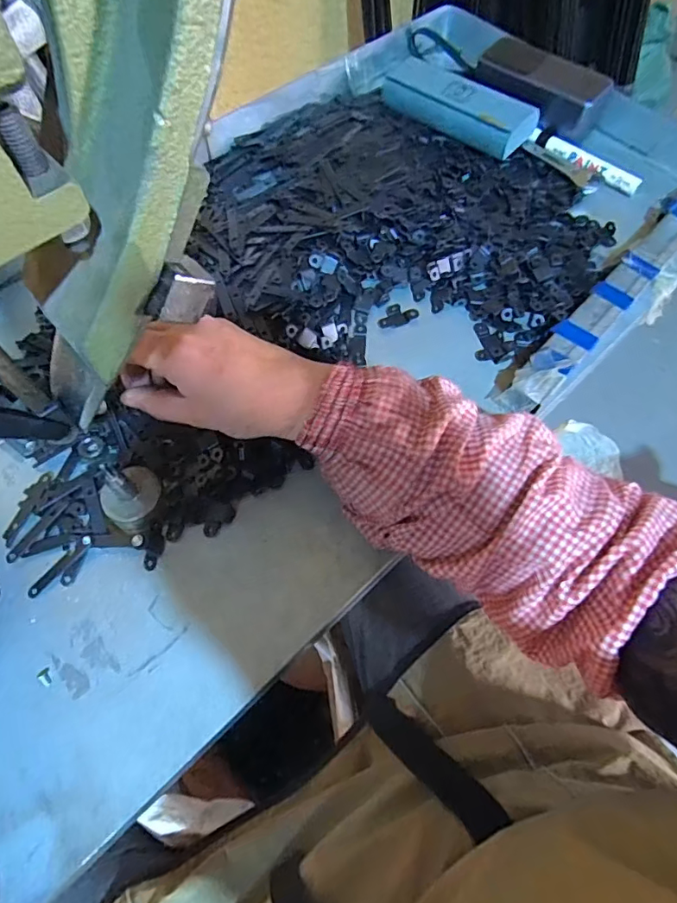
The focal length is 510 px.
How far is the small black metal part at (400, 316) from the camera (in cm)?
43.0
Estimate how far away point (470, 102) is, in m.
0.50
